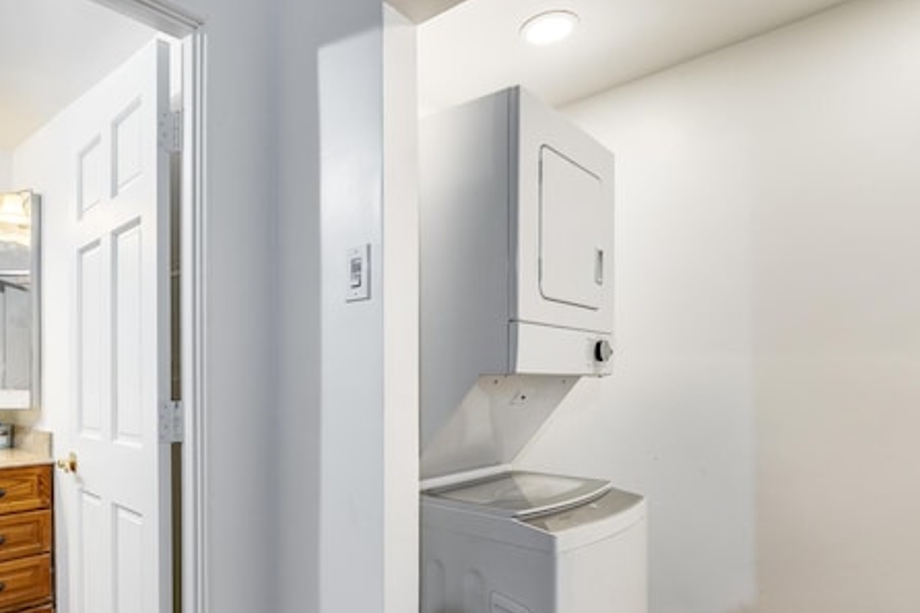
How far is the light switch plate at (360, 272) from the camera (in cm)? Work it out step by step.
Opposite edges: (358, 245), (358, 301)
True size ≈ 13.1 cm
Size in the image = 301 - 245 = 56 px
Focal length ≈ 580 px
Distance = focal length × true size / size in the image = 580 × 13.1 / 56 = 135.7 cm
